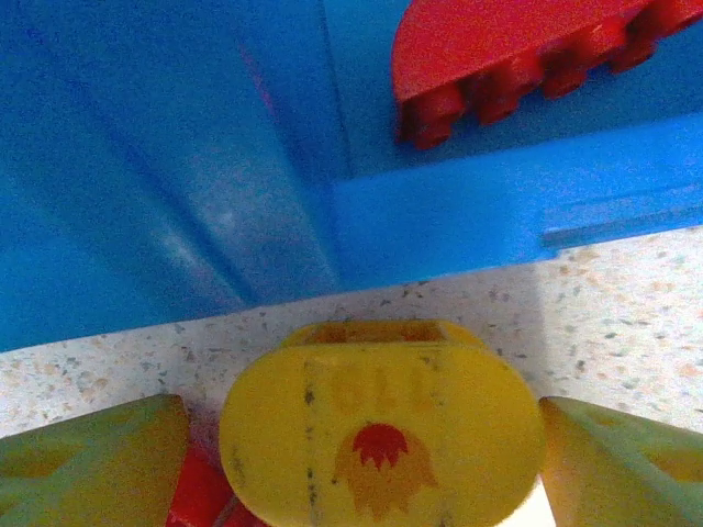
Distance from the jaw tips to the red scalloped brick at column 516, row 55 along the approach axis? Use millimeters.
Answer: Approx. 19 millimeters.
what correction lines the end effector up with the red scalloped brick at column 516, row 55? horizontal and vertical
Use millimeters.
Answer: The offset is 28 millimeters right and 71 millimeters up.
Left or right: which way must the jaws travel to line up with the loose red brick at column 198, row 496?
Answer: Left.
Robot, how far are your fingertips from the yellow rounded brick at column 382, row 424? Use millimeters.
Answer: The yellow rounded brick at column 382, row 424 is 13 millimeters away.
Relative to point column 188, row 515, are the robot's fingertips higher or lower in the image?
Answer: The robot's fingertips are higher in the image.
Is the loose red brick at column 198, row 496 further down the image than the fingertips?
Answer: Yes.
